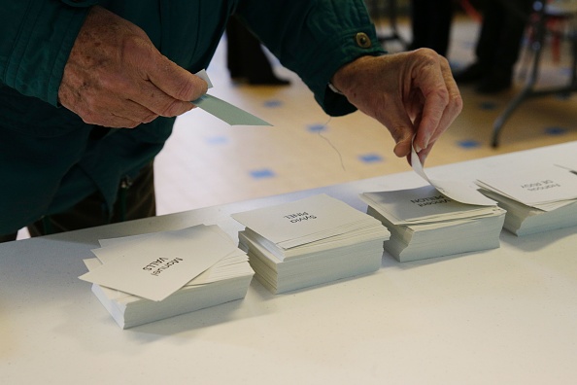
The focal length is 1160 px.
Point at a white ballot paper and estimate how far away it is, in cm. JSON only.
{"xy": [160, 262], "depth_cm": 107.4}
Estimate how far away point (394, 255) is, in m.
1.190
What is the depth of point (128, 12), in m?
1.173
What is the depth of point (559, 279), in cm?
115.5
